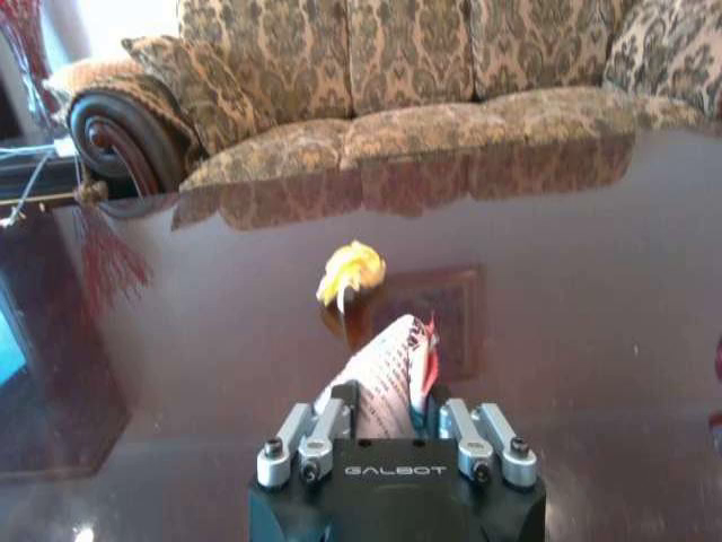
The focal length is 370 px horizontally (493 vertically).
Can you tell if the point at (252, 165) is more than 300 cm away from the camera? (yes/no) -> no
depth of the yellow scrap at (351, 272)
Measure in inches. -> Maybe 14.2 in.
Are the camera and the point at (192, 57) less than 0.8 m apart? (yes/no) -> no
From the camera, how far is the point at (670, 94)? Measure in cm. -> The camera is 118.6 cm from the point at (670, 94).
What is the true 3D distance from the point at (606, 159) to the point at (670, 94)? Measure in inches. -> They're about 32.6 in apart.
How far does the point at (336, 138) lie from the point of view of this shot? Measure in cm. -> About 132.2 cm.
